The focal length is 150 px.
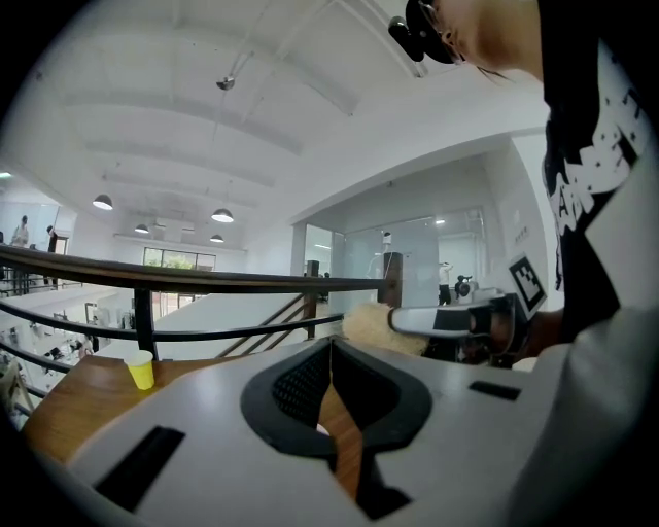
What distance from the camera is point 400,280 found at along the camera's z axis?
55.44 inches

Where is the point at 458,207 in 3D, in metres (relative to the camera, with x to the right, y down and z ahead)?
(2.387, -1.015, 2.275)

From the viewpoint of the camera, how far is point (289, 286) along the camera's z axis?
2.220 feet

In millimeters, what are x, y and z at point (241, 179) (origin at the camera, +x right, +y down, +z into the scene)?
(-2280, -2176, 3475)

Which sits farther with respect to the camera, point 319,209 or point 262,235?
point 262,235

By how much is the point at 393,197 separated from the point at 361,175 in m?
1.758

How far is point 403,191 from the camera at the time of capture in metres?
2.929

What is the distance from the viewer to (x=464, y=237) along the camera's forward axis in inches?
99.43

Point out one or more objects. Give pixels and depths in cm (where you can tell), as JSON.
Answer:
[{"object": "sponge", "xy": [366, 323], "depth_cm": 16.9}, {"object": "cup", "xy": [140, 369]}]

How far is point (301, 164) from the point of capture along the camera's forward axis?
2933 millimetres

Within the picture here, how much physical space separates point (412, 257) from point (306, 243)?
2562mm

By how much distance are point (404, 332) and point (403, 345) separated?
17 millimetres

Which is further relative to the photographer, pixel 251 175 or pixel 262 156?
pixel 251 175

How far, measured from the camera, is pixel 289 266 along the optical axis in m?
3.364

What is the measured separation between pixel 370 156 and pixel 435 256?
89.01 inches

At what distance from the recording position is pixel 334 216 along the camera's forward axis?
4.086 meters

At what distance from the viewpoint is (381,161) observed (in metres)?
1.516

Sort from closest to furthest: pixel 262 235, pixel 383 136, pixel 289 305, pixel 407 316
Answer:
pixel 407 316 < pixel 383 136 < pixel 289 305 < pixel 262 235
